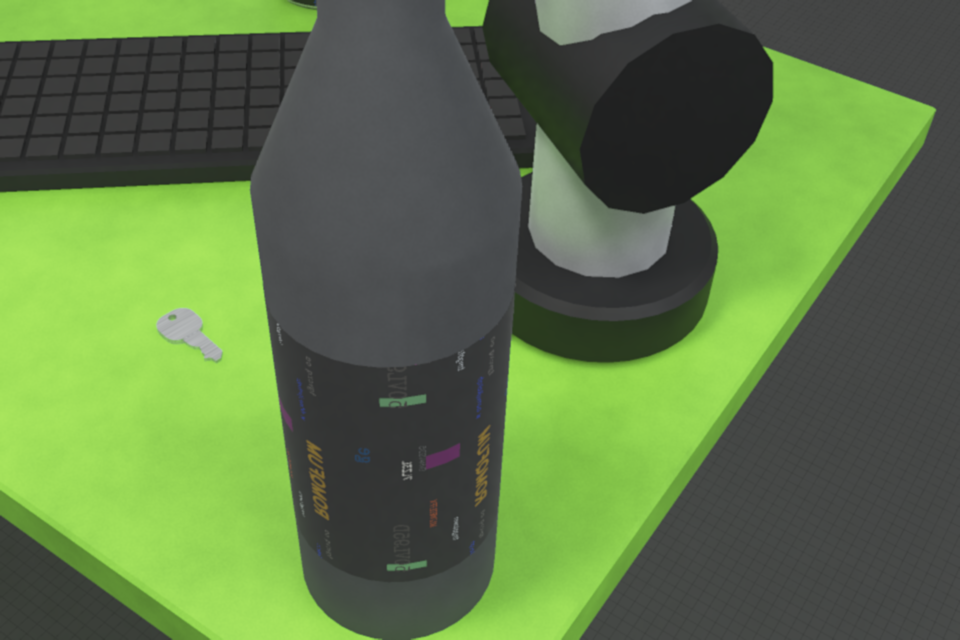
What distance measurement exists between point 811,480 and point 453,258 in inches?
54.73

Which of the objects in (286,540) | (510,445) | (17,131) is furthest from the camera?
(17,131)

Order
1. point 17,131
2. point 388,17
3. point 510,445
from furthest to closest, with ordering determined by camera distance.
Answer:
point 17,131, point 510,445, point 388,17

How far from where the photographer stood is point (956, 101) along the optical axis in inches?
88.98

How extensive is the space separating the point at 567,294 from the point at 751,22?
2102 mm

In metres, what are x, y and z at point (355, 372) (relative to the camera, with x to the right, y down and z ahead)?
(-0.035, 0.015, 0.324)

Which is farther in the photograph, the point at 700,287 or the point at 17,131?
the point at 17,131

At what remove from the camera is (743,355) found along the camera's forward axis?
537 millimetres

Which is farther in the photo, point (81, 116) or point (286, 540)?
point (81, 116)

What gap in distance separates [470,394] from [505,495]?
0.142m

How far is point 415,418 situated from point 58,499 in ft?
0.670

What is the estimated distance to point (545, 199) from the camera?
510mm

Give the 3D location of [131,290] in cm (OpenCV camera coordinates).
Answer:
(-16.8, -1.4, 55.5)

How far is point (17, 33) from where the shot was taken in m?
0.712

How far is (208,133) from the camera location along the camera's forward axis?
0.623m

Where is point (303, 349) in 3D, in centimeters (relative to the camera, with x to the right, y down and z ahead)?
(-5.0, 0.8, 32.8)

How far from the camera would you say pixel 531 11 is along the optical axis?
46.2 centimetres

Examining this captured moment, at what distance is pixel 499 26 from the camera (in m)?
0.483

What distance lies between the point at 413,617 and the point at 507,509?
0.233ft

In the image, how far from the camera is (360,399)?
33.2cm

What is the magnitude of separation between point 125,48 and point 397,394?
0.429 metres

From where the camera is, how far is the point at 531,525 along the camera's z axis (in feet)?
1.529

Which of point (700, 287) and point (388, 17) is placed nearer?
point (388, 17)
